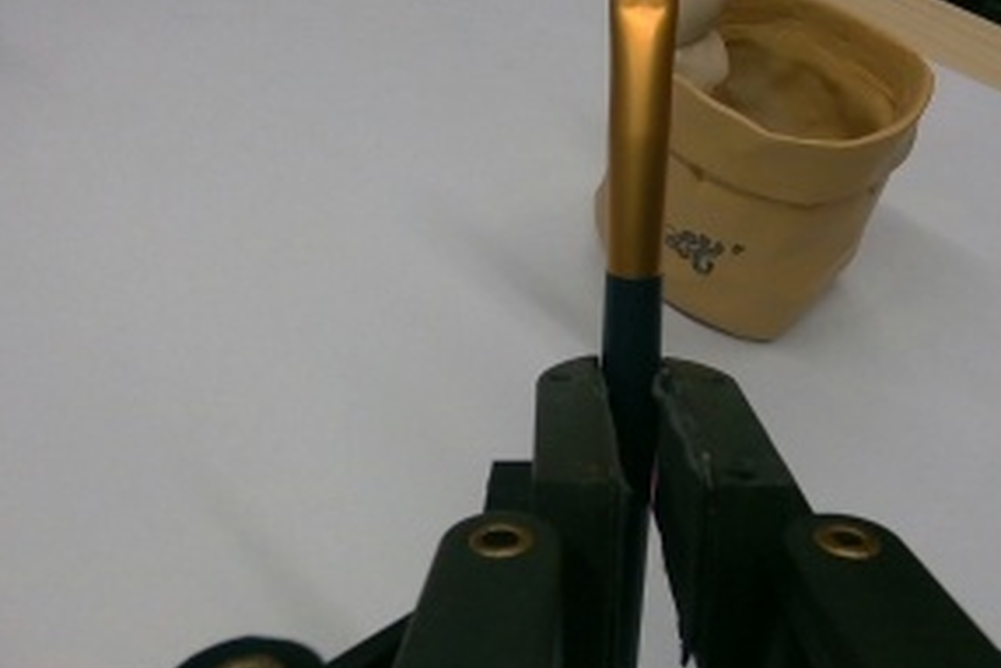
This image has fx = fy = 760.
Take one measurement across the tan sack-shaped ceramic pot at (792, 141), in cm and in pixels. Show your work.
Physical size ≈ 9.5 cm
Opposite edges: (687, 312), (845, 16)
Apparent size = √((845 − 687)² + (312 − 16)²) = 336 px
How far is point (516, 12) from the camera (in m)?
0.356
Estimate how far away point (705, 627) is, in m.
0.073
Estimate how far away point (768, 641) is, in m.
0.072
